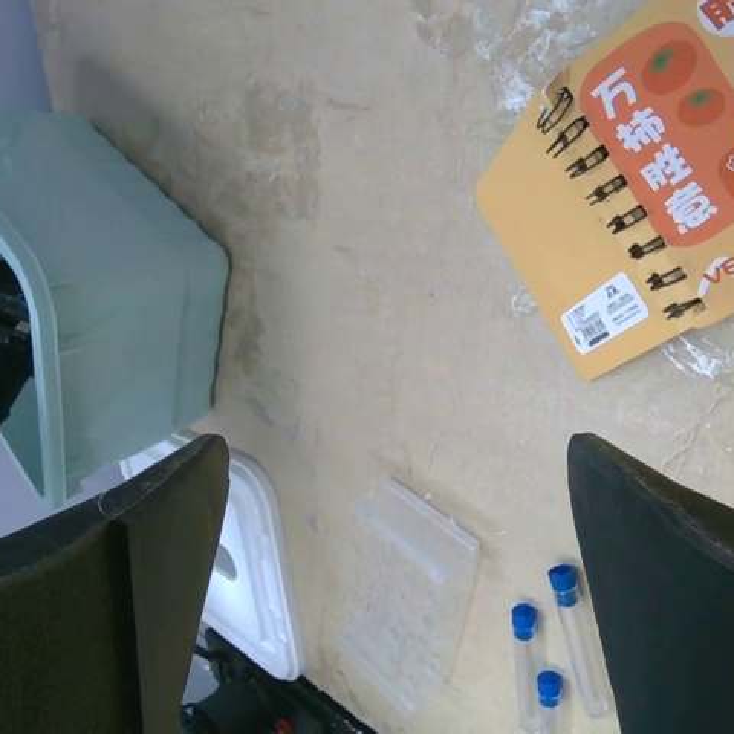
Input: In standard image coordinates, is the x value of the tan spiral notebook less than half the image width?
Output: no
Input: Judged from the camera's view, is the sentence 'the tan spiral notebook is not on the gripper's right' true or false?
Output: false
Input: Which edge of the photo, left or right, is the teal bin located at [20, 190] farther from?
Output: right
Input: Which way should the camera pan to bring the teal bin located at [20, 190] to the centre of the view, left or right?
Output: left
